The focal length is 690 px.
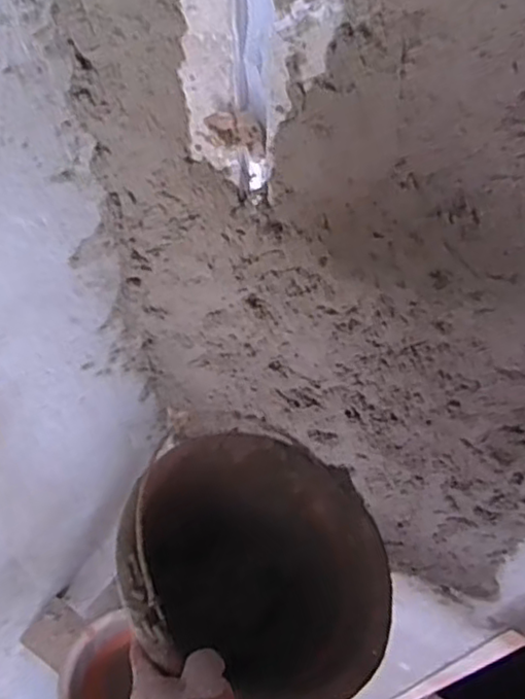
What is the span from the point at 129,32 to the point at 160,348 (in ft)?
2.141

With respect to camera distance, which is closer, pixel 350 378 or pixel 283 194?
pixel 283 194

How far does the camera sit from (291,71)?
0.645 m

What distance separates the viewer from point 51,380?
1.070 m

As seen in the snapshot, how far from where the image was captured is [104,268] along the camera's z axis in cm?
105.1

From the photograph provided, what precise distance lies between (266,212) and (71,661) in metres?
0.965

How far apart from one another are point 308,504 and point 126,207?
496 mm

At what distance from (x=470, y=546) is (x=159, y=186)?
78.2 centimetres

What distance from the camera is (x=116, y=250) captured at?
1.047 meters

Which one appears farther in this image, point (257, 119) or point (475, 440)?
point (475, 440)

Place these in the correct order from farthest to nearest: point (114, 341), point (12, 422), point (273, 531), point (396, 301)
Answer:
1. point (114, 341)
2. point (12, 422)
3. point (396, 301)
4. point (273, 531)

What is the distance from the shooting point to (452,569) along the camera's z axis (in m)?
1.284

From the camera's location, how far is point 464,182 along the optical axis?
59.8 cm

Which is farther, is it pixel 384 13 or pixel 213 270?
pixel 213 270

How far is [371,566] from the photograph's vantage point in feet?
2.169

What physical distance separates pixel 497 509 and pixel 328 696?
20.72 inches

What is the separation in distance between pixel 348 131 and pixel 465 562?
879 millimetres

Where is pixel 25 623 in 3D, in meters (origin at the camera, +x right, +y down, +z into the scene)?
(-0.509, 0.588, 1.460)

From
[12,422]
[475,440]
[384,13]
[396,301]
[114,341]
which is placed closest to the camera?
[384,13]

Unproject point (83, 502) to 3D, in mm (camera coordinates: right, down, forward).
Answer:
(-366, 315, 1407)

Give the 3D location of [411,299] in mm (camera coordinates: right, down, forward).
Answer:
(164, -55, 768)

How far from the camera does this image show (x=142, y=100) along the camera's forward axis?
30.48 inches

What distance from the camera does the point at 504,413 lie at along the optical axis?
81.8 cm
